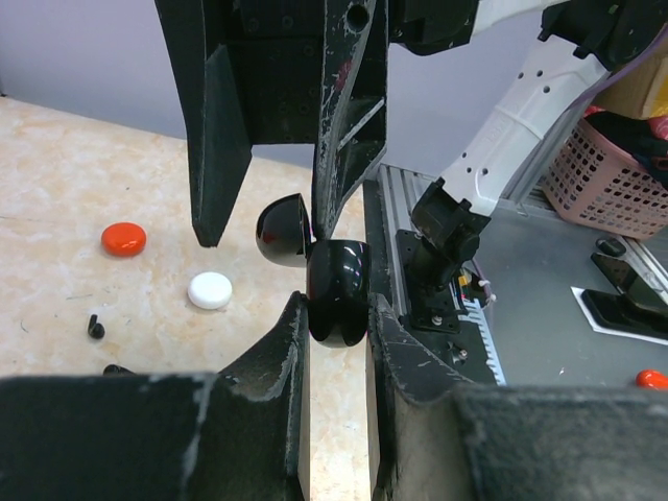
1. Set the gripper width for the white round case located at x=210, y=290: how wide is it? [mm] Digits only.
49
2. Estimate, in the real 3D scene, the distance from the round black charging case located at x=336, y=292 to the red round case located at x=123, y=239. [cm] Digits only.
45.0
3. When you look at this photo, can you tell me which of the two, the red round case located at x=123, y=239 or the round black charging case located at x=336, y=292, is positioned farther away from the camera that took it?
red round case
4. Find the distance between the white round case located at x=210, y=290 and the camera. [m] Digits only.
0.463
